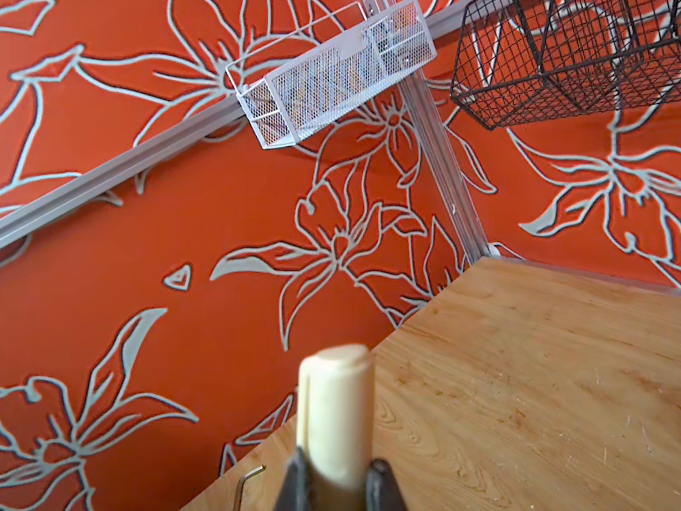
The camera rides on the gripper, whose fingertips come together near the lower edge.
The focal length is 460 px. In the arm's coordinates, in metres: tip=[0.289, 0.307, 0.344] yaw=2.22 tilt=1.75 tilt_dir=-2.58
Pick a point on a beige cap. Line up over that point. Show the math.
Beige cap: pixel (335, 399)
Spot straight below the gripper: (334, 484)
Offset right in the picture ~ 0.010 m
Offset up in the picture ~ -0.005 m (as if seen from straight overhead; perspective puts the point's pixel above the landing spot)
Picture right, in the arm's axes = (cos(yaw), sin(yaw)) = (cos(2.22), sin(2.22)) = (-0.605, 0.797)
Picture up, in the arm's axes = (-sin(yaw), cos(yaw)) = (-0.797, -0.605)
Move = offset right * picture right + offset up * picture up = 0.010 * (-0.605, 0.797) + (-0.005) * (-0.797, -0.605) = (-0.002, 0.011) m
Goal = tip + move = (0.289, 0.307) + (-0.002, 0.011) = (0.287, 0.318) m
Length of the move = sqrt((-0.002)**2 + 0.011**2) = 0.011 m
Lined up to begin with (within 0.02 m)? 0.011 < 0.02, so yes
